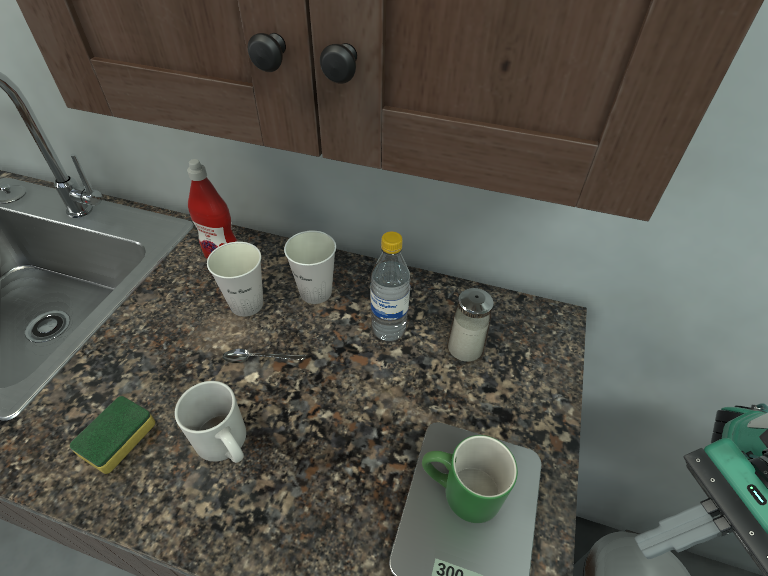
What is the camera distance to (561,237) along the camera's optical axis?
2.745 feet

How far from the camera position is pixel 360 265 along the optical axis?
99.5 cm

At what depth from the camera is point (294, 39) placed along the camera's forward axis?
464mm

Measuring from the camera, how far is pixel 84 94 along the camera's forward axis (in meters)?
0.59

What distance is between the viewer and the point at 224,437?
64.5 centimetres

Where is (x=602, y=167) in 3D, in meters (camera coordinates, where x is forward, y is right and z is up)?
(0.457, 0.204, 0.112)

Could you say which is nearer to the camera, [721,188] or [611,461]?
[721,188]

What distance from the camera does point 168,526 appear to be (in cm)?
64.9

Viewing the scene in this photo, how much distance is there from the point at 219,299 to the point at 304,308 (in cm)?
16.4

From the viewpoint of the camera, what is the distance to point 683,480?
1224 millimetres

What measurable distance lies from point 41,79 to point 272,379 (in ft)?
2.48

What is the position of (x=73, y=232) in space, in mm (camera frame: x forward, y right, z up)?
(1077, -683, 122)

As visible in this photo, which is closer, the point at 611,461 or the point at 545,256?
the point at 545,256

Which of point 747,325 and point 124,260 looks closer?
point 747,325

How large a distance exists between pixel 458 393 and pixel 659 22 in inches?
22.54

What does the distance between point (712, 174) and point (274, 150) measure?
2.303 ft

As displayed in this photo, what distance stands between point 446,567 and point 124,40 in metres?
0.72

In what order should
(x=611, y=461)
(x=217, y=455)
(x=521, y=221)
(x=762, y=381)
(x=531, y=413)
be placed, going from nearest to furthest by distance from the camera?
(x=217, y=455) → (x=531, y=413) → (x=521, y=221) → (x=762, y=381) → (x=611, y=461)

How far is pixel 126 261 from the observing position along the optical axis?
1085 millimetres

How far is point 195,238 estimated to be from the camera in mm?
1044

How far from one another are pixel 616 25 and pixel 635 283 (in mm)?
574

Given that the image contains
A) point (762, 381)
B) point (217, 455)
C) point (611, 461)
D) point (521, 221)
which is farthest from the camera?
point (611, 461)

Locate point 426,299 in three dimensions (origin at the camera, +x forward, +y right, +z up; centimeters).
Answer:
(93.4, 8.1, -2.2)
